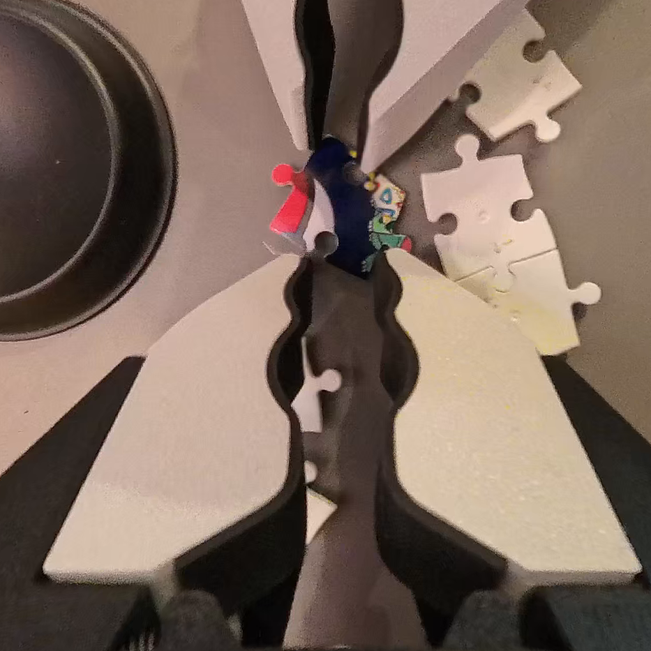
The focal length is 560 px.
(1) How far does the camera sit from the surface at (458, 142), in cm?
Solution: Approximately 13.9 cm.
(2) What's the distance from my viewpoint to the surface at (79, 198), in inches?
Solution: Roughly 5.4 in from the viewpoint.
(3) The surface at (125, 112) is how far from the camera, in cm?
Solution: Its depth is about 13.8 cm.
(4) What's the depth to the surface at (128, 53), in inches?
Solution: The camera is 5.6 in from the surface at (128, 53).
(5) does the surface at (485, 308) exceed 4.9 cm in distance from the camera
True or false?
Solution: True.
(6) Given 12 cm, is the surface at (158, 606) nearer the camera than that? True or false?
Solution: True.
